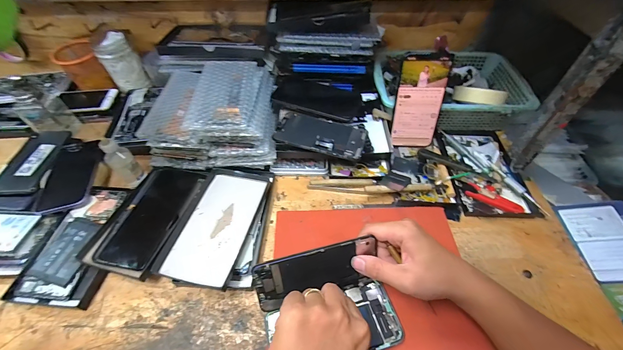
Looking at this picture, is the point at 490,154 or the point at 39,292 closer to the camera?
the point at 39,292

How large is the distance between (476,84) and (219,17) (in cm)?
51.8

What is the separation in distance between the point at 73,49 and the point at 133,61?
0.164 m

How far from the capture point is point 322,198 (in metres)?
0.438

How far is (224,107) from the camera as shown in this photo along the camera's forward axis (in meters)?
0.397

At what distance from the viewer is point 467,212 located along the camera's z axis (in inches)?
16.14

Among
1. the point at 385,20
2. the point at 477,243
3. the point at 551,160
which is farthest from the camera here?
the point at 551,160

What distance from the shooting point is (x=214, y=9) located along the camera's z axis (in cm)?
51.8

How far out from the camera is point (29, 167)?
1.463ft

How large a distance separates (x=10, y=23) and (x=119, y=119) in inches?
10.82

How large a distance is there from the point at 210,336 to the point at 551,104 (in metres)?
0.534

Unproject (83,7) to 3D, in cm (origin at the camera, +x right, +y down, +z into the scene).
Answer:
(-43.2, -31.8, 51.3)

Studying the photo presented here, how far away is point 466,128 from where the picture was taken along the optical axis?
51.2 centimetres

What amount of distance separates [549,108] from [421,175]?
19.0 centimetres

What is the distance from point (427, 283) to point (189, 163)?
391 millimetres

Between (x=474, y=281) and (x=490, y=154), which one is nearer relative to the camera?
(x=474, y=281)

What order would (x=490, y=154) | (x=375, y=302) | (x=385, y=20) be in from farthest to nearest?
(x=385, y=20), (x=490, y=154), (x=375, y=302)

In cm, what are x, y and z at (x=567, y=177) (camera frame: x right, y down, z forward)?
(51.2, 0.4, 54.2)

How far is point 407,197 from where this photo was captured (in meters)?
0.426

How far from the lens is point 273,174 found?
1.502 feet

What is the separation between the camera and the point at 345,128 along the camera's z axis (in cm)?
44.6

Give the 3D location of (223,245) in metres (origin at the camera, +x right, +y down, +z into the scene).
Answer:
(-0.120, 0.096, 0.367)

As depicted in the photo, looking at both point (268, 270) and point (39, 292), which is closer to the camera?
point (268, 270)
